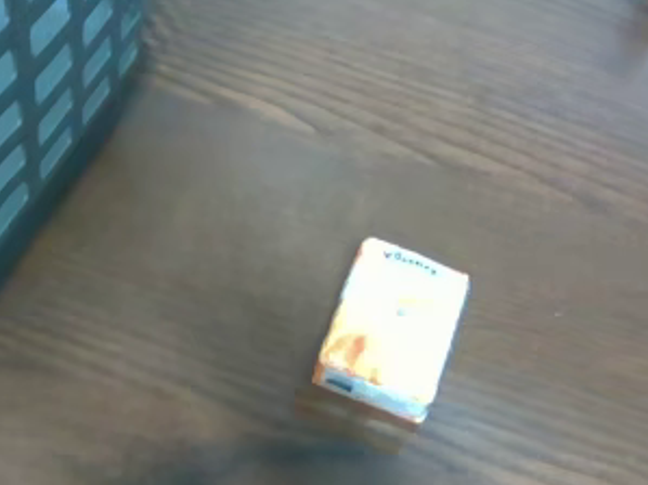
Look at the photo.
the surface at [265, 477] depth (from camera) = 28.4 cm
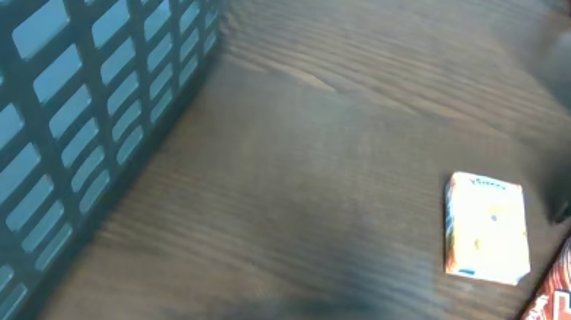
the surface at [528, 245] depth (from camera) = 32.5 cm
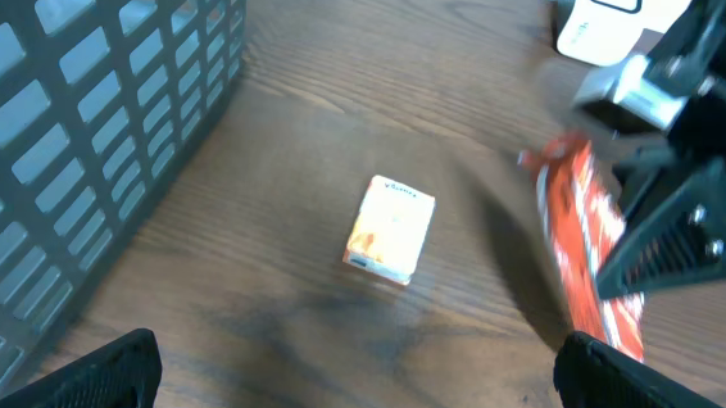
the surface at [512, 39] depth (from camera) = 52.2 cm
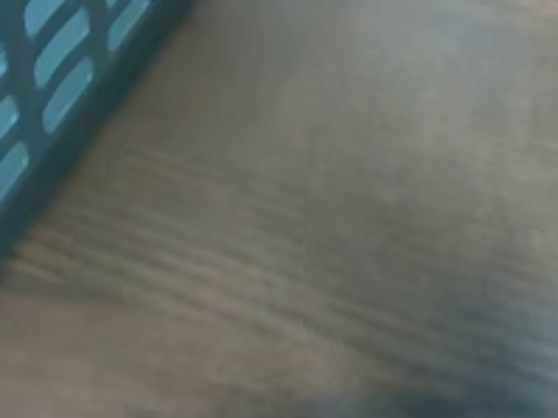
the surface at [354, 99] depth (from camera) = 35.7 cm
